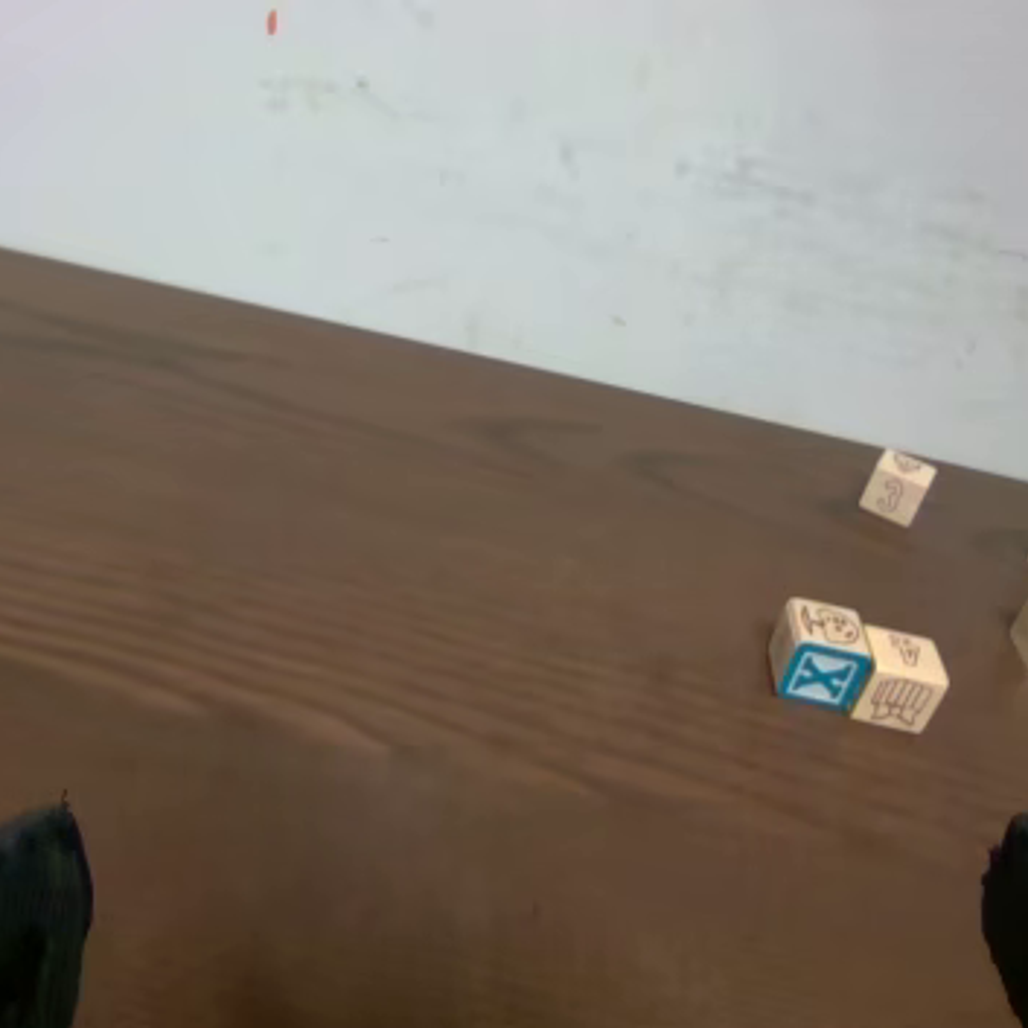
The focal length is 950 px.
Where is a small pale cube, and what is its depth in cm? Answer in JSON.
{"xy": [819, 650], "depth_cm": 37.4}
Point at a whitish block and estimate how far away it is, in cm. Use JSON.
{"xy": [904, 688], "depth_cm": 37.2}
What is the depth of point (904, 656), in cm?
37.7
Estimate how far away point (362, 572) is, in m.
0.40
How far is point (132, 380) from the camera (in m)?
0.49
